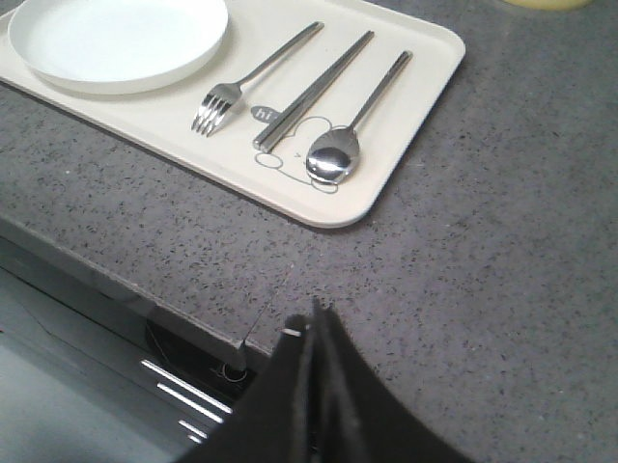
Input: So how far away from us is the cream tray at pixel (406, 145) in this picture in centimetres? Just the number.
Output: 35.3
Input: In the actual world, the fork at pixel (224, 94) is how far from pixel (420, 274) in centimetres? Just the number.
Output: 20.3
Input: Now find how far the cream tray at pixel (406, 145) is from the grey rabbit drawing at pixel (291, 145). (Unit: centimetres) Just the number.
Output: 8.6
